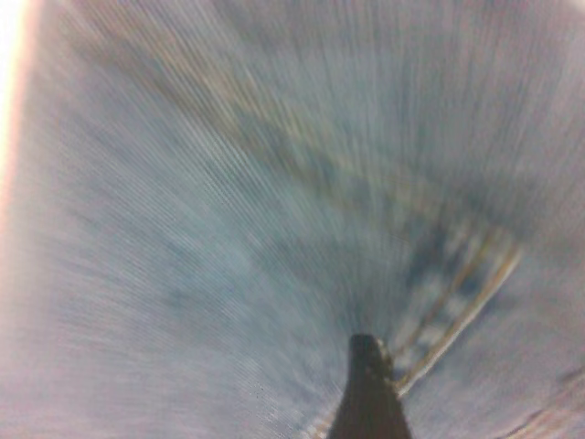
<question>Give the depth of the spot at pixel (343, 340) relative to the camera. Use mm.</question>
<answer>about 161 mm</answer>
